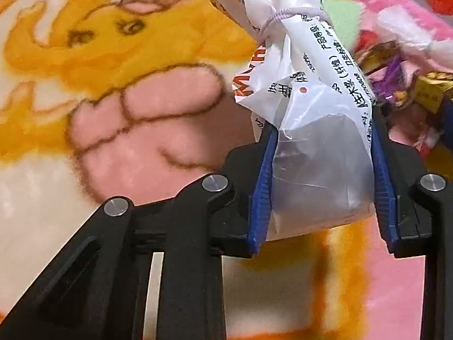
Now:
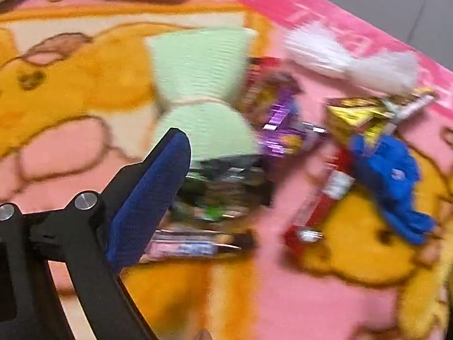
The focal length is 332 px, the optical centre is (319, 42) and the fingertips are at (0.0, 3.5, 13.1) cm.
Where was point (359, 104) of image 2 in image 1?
[440, 77]
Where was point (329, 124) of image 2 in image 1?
[417, 91]
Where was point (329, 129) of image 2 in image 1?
[417, 95]
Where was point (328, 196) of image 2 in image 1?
[426, 145]
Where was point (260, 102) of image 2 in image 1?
[365, 64]
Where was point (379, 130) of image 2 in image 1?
out of view
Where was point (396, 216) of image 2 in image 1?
out of view
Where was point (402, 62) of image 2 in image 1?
out of view
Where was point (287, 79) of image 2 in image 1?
[390, 48]
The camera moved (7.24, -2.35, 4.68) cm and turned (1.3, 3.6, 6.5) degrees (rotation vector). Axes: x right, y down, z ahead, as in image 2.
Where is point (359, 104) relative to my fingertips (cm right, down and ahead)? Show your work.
Match in image 1: (440, 77)
Lens distortion: too large to triangulate
Depth by eye ≈ 27.9 cm
Right of the camera = (x - centre x) × depth / focal length = (359 - 319) × 27.9 / 332 = 3.4 cm
Down from the camera = (y - centre y) × depth / focal length = (104 - 42) × 27.9 / 332 = 5.2 cm
From the fingertips = (right, down, depth) - fingertips = (3.4, 5.2, 27.9) - (0.0, 3.5, 13.1) = (3.4, 1.7, 14.8) cm
Between the fingers? no
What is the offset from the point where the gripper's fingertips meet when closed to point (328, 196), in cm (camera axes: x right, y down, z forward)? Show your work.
Match in image 1: (426, 145)
Lens distortion: too large to triangulate
Depth by eye ≈ 19.9 cm
Right of the camera ≈ 0.6 cm
Down from the camera ≈ 10.0 cm
From the fingertips = (right, down, depth) - fingertips = (0.6, 10.0, 19.9) - (0.0, 3.5, 13.1) = (0.6, 6.5, 6.8) cm
Between the fingers? no
